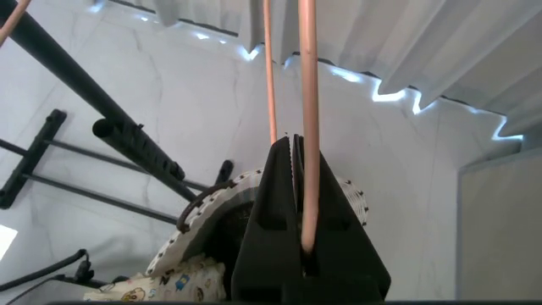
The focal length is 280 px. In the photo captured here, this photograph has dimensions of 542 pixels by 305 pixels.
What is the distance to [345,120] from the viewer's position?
1.161m

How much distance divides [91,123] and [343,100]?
3.462 ft

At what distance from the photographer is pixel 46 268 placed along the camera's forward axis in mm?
928

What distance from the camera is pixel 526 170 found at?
0.854m

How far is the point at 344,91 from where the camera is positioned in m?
1.202

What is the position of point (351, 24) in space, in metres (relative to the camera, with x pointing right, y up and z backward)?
(0.292, 0.457, -0.977)

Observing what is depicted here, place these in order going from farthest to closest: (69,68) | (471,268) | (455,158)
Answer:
1. (455,158)
2. (471,268)
3. (69,68)

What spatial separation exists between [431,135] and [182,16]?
1216 millimetres

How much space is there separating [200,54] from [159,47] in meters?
0.188

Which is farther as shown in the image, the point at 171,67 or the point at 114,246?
the point at 171,67

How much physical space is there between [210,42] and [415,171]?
1043 mm

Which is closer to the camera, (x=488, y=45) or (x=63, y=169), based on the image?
(x=488, y=45)

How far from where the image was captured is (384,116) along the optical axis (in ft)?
3.841

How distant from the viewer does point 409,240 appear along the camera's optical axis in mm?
1015

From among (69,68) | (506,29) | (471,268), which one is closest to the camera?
(69,68)

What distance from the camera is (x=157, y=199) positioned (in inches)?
40.14

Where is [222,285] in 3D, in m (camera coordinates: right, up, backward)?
(-0.133, -0.375, -0.769)

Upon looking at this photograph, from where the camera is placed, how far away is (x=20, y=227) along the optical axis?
969 mm

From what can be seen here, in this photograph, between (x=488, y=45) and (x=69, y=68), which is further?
(x=488, y=45)

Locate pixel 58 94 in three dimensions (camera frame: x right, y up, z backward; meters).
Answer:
(-0.889, 0.246, -1.143)

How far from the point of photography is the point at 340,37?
105.9 cm

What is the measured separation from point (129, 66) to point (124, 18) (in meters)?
0.273

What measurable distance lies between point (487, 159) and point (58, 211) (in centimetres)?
168.7
